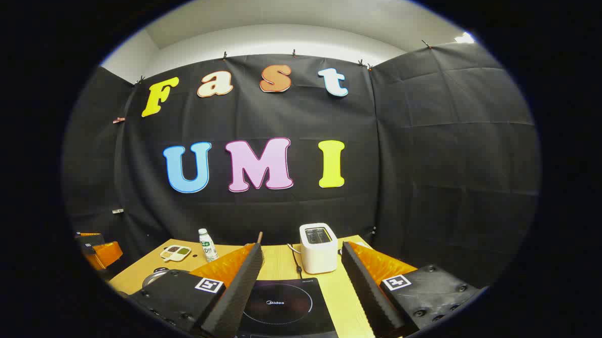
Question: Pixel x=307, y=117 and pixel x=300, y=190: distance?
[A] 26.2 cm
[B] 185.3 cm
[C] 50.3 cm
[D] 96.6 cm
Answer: [C] 50.3 cm

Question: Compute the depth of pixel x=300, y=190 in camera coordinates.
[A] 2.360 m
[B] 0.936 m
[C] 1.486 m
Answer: [B] 0.936 m

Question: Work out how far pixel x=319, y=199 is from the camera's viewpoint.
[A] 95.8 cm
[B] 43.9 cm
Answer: [A] 95.8 cm

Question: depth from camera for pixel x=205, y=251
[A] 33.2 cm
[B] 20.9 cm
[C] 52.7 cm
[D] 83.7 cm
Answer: [C] 52.7 cm

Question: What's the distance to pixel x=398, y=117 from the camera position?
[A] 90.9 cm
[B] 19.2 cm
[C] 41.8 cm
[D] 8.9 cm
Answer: [A] 90.9 cm

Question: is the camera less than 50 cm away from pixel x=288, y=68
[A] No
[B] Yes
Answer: [A] No

